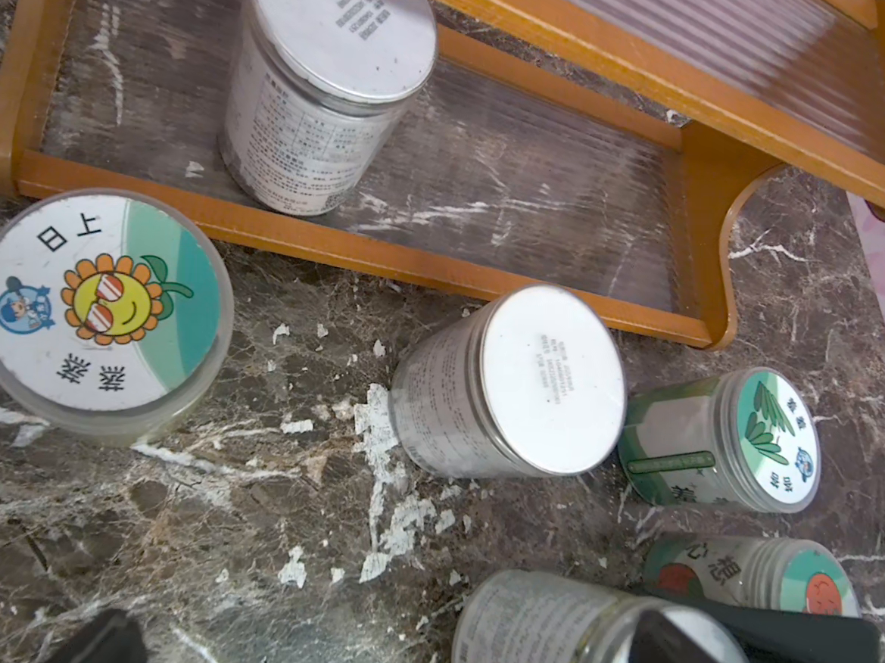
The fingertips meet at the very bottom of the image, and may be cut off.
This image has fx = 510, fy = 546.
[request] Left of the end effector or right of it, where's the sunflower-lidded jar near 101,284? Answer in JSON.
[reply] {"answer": "left"}
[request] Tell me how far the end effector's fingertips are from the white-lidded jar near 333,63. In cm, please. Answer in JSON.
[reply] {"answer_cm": 19.0}
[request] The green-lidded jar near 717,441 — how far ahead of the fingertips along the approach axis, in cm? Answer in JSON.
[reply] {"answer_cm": 18.8}
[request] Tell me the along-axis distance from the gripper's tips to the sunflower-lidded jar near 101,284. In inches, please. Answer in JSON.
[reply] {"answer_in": 4.2}
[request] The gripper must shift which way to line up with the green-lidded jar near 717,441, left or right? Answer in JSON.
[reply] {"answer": "right"}
